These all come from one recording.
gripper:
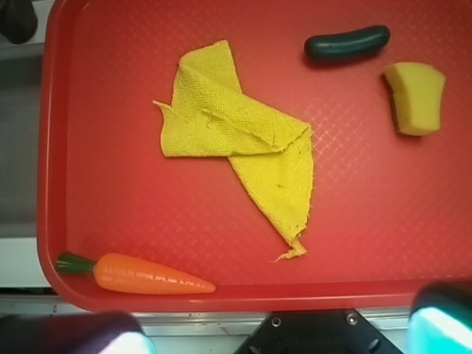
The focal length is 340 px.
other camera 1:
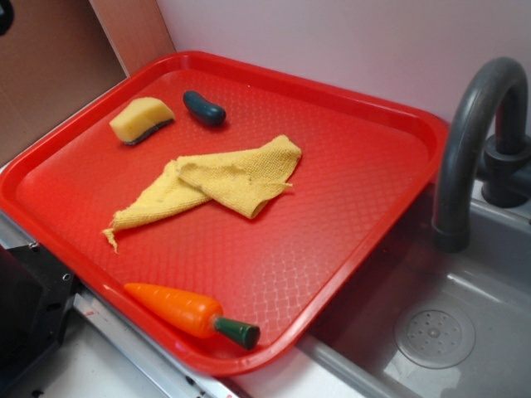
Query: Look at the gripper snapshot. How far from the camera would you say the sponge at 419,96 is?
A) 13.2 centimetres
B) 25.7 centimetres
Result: B
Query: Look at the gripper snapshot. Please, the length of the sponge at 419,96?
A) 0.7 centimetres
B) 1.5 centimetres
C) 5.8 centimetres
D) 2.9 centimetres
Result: C
